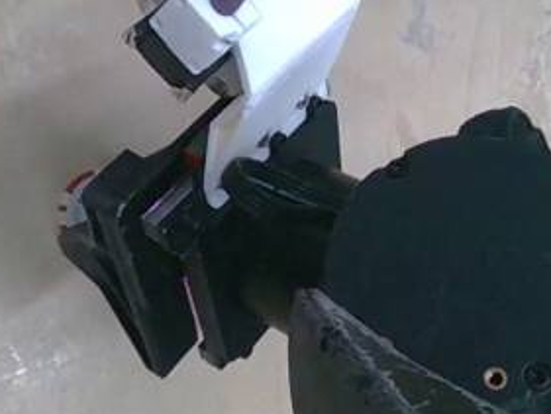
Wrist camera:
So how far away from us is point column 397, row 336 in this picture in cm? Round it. About 17 cm.
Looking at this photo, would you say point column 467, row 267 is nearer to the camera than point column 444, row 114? Yes.
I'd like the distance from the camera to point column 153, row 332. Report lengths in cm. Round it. About 30 cm.
